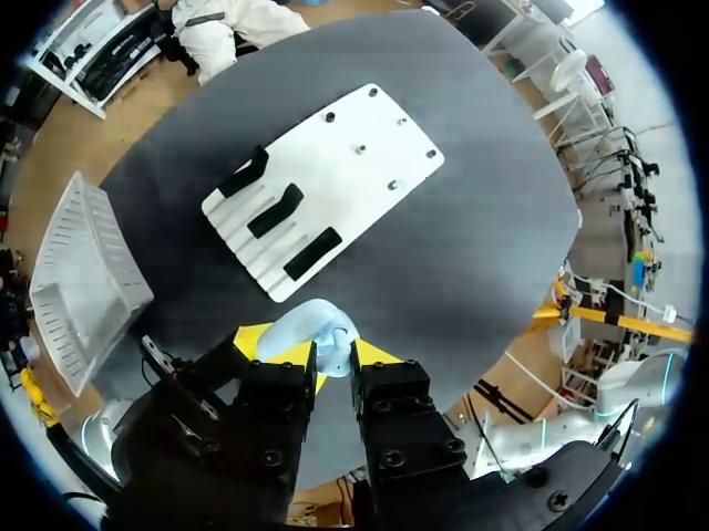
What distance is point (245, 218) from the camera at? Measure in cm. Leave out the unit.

25.7

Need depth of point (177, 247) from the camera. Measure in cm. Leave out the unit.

25.2

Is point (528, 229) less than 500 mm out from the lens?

yes

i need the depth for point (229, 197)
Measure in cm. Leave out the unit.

25.4

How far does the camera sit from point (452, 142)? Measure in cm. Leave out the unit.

30.0

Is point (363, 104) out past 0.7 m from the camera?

no

